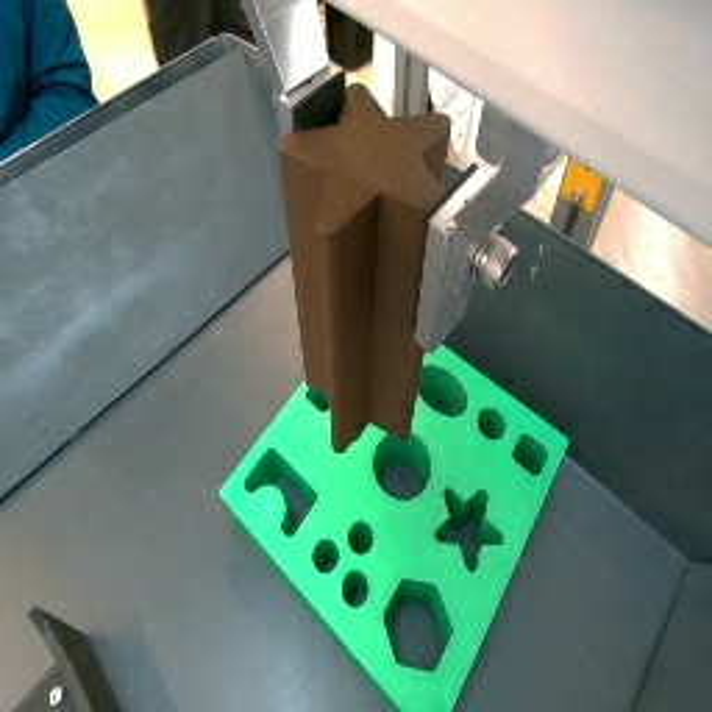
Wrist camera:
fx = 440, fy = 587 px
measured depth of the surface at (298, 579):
34.9 centimetres
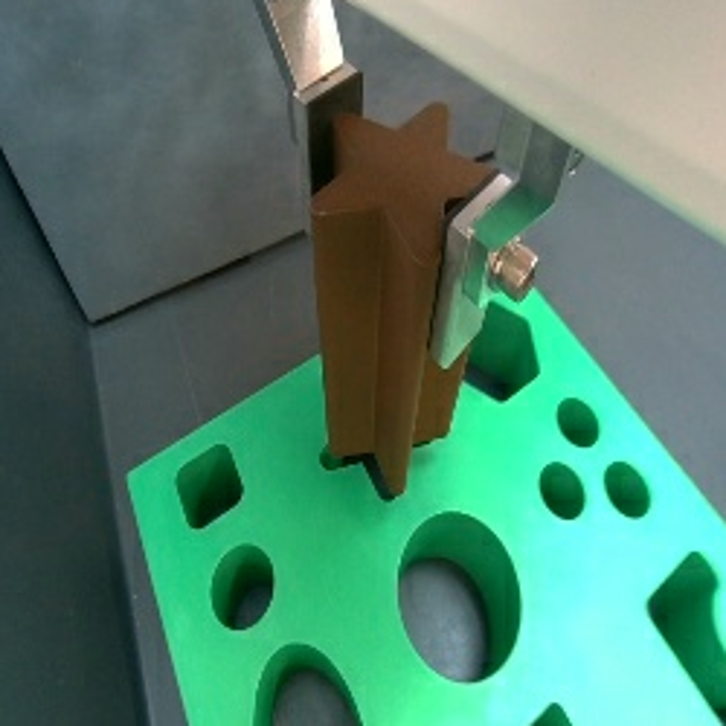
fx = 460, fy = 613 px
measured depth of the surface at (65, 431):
23.9 centimetres
